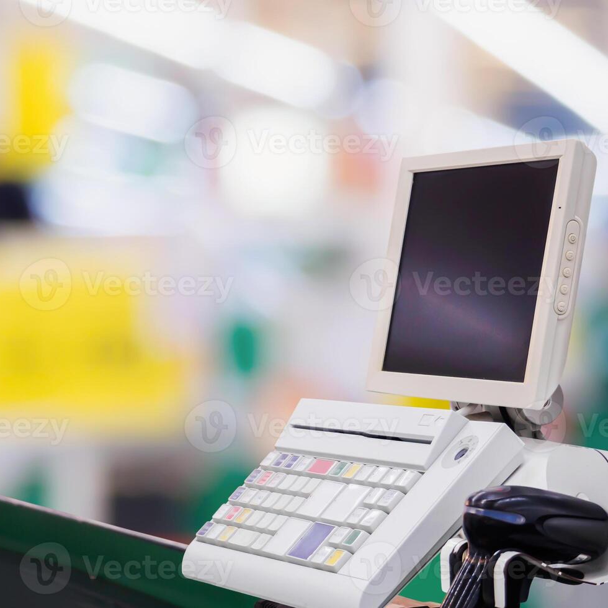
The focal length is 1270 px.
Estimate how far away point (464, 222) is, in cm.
114.2
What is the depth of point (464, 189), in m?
1.150
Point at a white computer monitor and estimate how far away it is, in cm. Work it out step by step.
Position in the image: (484, 273)
Edge pixels: (442, 397), (530, 144)
Span in pixels = sqrt((530 - 442)**2 + (397 - 144)**2) = 268 px
Actual span ~ 23.4 cm
Depth = focal length * actual span / span in pixels = 1270 * 23.4 / 268 = 110.9 cm
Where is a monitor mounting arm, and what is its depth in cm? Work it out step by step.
Position in the image: (516, 415)
Edge pixels: (453, 410), (559, 415)
Span in pixels = sqrt((559 - 453)**2 + (415 - 410)**2) = 106 px
Actual span ~ 9.2 cm
Depth = focal length * actual span / span in pixels = 1270 * 9.2 / 106 = 110.2 cm
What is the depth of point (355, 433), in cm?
108.5
